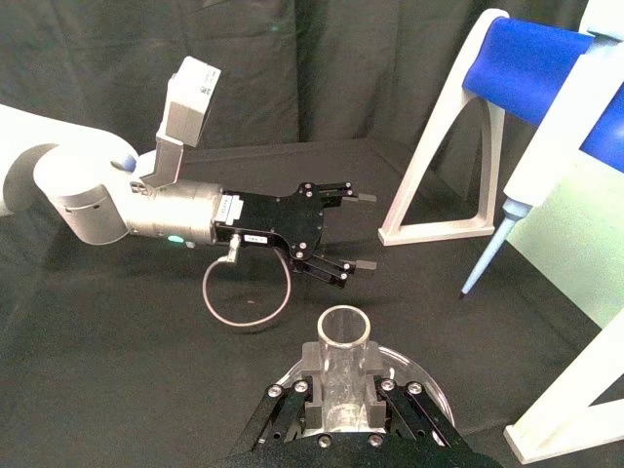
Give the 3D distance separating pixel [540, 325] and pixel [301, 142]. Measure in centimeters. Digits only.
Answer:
53.0
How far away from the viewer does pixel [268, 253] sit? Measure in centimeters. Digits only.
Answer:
48.0
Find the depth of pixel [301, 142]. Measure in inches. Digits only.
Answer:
30.4
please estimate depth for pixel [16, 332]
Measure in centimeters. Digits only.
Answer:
37.7
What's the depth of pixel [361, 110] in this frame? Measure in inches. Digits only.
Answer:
29.9
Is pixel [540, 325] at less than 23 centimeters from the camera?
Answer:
nope
